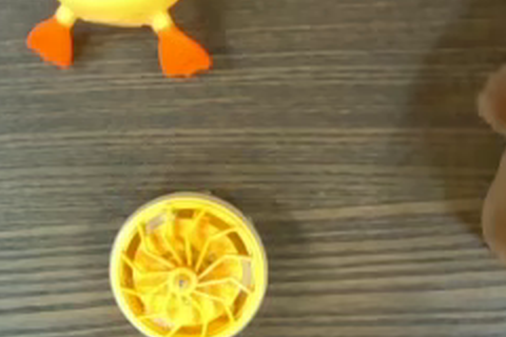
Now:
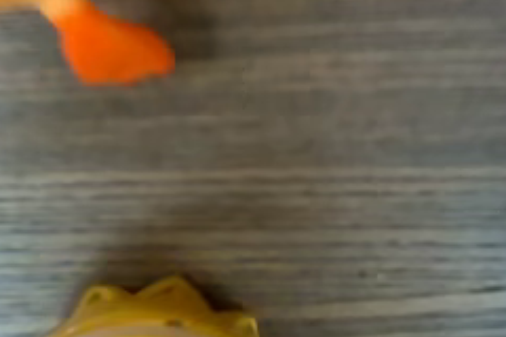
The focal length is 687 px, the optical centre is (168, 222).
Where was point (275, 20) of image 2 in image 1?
[261, 50]
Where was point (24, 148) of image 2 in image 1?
[129, 115]
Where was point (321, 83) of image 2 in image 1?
[285, 82]
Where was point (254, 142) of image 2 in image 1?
[250, 113]
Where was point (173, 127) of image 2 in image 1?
[208, 104]
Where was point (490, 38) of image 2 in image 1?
[368, 60]
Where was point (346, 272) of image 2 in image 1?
[302, 190]
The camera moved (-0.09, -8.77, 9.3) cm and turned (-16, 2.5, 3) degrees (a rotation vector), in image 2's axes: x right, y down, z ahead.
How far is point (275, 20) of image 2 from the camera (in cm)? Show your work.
In image 1: (261, 50)
Lens distortion: small
Corrected for the turn = (261, 50) rotated by (16, -2.5, -3) degrees = (224, -179)
Shift in y = -179 − 20 = -199 px
Pixels from centre = -179 − 222 = -401 px
Depth = (focal length × move down − pixels from centre × move ahead) ÷ shift = (687 × (-8.77) − (-401) × 9.3) ÷ (-199) = (-6024.99 − (-3729.3)) ÷ (-199) = -2295.69 ÷ (-199) = 11.5 cm
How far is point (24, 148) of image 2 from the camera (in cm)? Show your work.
In image 1: (129, 115)
Lens distortion: small
Corrected for the turn = (129, 115) rotated by (16, -2.5, -3) degrees = (82, -94)
Shift in y = -94 − 148 = -242 px
Pixels from centre = -94 − 222 = -316 px
Depth = (focal length × move down − pixels from centre × move ahead) ÷ shift = (687 × (-8.77) − (-316) × 9.3) ÷ (-242) = (-6024.99 − (-2938.8)) ÷ (-242) = -3086.19 ÷ (-242) = 12.8 cm
